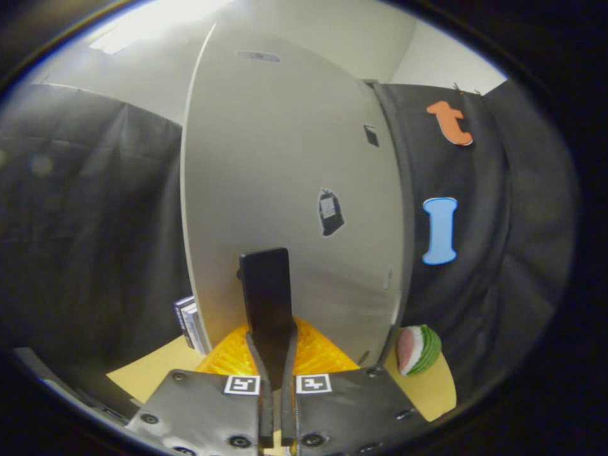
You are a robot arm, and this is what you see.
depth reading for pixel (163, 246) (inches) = 31.3
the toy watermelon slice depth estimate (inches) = 20.0
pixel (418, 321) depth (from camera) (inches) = 31.4
